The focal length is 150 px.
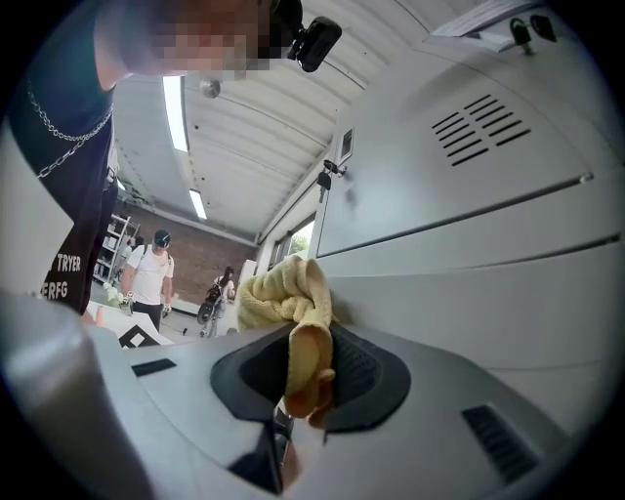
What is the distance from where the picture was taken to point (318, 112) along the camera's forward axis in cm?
115.8

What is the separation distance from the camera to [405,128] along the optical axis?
12.4 cm

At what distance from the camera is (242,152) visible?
5.598ft

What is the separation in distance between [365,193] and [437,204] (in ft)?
0.285

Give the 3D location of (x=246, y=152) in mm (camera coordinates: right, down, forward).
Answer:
(-928, -1301, 1703)

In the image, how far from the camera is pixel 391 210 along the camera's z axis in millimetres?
119

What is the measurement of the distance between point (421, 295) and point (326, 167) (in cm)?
21.0

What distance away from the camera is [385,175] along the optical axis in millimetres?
138

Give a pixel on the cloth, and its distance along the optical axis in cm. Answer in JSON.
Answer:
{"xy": [290, 293], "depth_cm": 10.8}

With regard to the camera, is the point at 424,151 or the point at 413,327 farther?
the point at 424,151

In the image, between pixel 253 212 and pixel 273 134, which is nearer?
pixel 273 134

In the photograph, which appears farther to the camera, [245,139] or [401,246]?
[245,139]

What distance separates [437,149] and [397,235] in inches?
3.29

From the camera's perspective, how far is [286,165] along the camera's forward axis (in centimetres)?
188.8

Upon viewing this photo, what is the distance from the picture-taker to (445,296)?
0.062 m

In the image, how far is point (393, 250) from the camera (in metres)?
0.106

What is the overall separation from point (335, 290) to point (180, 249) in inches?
201.43

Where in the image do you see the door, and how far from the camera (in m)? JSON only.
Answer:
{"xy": [430, 181], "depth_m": 0.091}

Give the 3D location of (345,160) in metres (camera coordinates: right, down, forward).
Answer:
(0.054, -0.152, 0.232)
